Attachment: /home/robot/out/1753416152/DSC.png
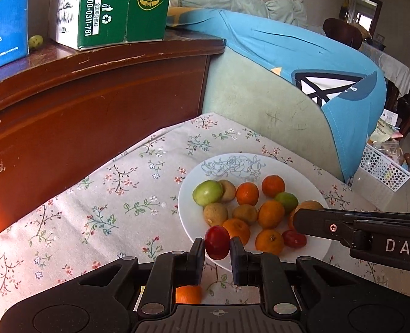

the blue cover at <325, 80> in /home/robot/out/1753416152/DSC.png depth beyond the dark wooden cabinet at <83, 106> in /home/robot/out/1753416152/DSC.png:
4.9 cm
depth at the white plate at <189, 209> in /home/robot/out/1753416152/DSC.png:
25.6 cm
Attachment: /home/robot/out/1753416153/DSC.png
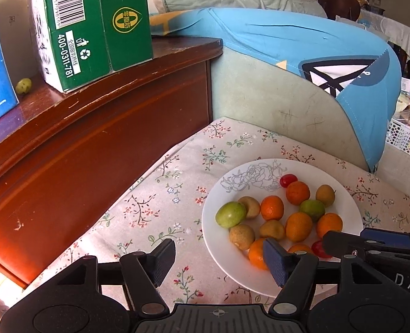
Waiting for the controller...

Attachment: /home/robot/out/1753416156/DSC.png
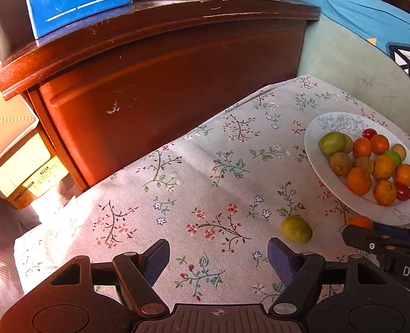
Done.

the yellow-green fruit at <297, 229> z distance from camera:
18.4 cm
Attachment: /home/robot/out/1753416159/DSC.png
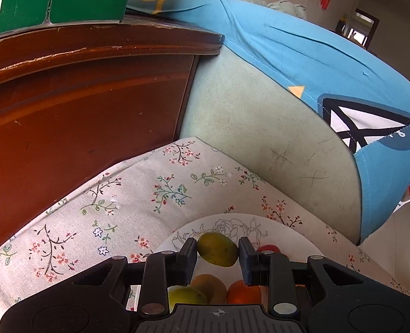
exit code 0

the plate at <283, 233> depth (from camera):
22.5 cm
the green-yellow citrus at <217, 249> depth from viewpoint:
13.8 cm
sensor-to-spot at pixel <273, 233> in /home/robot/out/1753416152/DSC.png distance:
22.0 cm
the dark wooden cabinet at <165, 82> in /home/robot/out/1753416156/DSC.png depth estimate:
24.5 cm
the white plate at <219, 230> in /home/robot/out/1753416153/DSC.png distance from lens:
24.9 cm
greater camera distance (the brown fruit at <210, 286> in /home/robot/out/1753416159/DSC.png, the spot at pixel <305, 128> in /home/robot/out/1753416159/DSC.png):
the spot at pixel <305, 128> in /home/robot/out/1753416159/DSC.png
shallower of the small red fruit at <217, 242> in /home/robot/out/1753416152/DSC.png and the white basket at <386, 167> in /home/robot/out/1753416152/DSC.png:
the small red fruit
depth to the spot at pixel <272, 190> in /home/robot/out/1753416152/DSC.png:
28.2 cm
